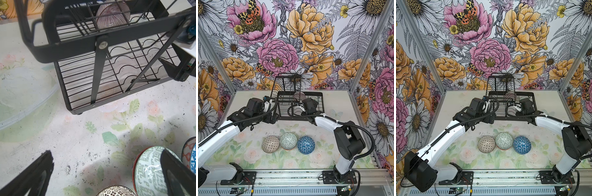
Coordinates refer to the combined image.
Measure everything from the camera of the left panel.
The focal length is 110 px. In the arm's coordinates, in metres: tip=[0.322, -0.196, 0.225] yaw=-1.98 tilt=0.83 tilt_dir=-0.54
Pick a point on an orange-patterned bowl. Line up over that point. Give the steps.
Orange-patterned bowl: at (185, 152)
Going straight down, the gripper lands at: (95, 144)
Error right in the picture ≈ 0.208 m
Error up in the picture ≈ -0.017 m
Picture right, in the arm's axes = (cos(yaw), sin(yaw)) = (cos(-1.98), sin(-1.98)) = (-0.398, -0.917)
Picture up, in the arm's axes = (-sin(yaw), cos(yaw)) = (0.917, -0.398)
Move = error right * picture right + error up * picture up = 0.208 * (-0.398, -0.917) + (-0.017) * (0.917, -0.398) = (-0.098, -0.184) m
Goal = tip + move = (0.322, -0.196) + (-0.098, -0.184) = (0.224, -0.380) m
Distance to move = sqrt((-0.098)^2 + (-0.184)^2) = 0.208 m
Lined up before moving (within 0.02 m)? 0.208 >= 0.02, so no
